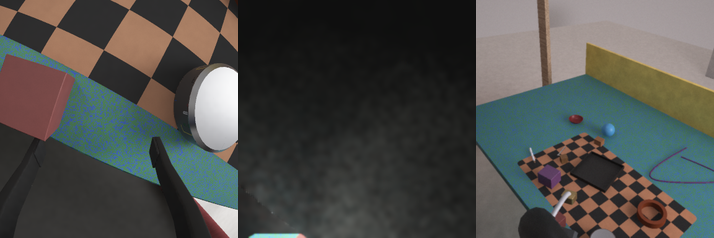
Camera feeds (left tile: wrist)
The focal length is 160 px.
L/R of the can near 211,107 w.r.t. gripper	Right
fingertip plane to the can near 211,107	1.0 cm
